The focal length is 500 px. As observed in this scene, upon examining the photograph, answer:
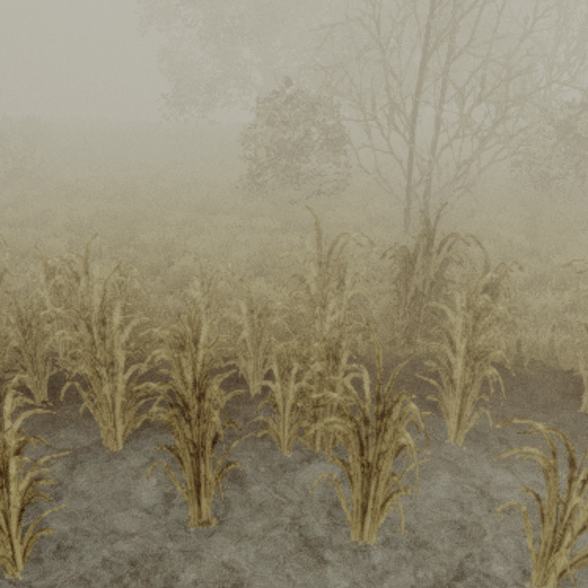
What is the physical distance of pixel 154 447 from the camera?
509 cm

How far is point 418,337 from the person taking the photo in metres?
7.23

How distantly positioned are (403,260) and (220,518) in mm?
3763

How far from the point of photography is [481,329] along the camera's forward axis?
212 inches

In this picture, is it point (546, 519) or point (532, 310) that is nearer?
point (546, 519)

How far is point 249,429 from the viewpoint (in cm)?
544

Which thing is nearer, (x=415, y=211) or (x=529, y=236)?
(x=529, y=236)

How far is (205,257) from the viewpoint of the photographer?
9128 millimetres

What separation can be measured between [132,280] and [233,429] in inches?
91.7

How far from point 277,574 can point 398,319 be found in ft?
12.4

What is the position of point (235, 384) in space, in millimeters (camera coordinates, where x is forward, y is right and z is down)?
(6160, -761, 1089)

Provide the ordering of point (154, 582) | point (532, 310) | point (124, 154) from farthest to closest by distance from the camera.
point (124, 154)
point (532, 310)
point (154, 582)

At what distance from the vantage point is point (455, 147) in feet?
70.1

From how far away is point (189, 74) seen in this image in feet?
73.8

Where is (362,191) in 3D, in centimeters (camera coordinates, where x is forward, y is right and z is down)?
(1417, 176, -287)

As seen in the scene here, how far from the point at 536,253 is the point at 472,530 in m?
7.31

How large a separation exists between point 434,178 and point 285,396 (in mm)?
12756

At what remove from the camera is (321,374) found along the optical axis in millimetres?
4806

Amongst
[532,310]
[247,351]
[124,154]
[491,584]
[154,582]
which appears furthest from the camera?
[124,154]

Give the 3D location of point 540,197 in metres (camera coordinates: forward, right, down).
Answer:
(12.89, 5.65, -2.33)

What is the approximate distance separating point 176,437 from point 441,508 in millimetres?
2444

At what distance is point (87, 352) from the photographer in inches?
175
